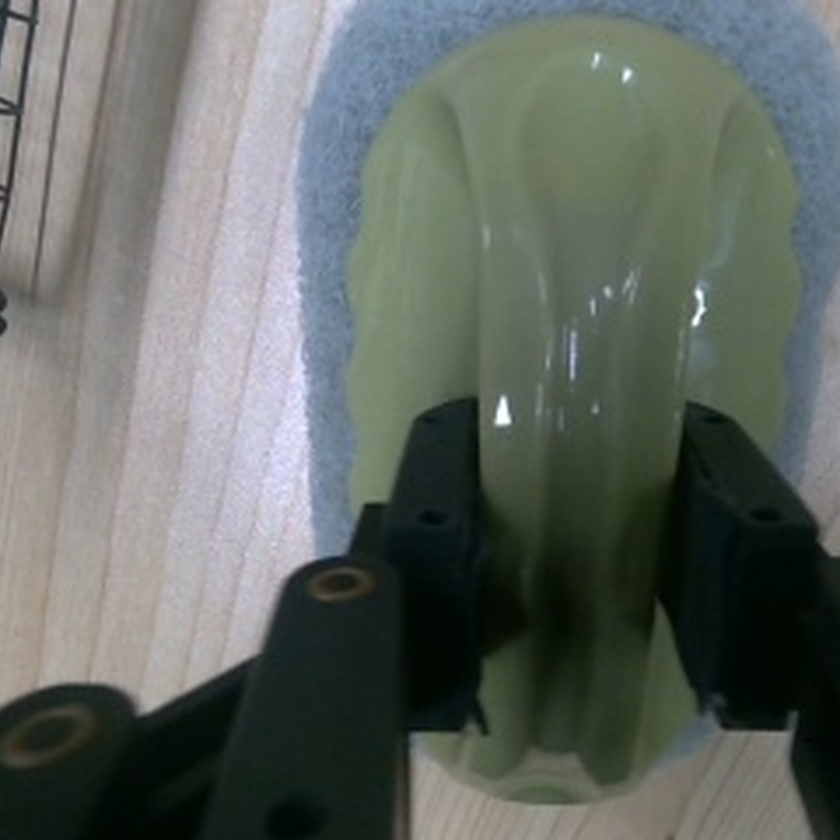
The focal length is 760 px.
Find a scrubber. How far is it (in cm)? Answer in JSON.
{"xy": [579, 159], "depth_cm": 7.6}
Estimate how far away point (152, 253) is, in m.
0.13
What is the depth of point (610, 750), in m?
0.09
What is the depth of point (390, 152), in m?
0.09
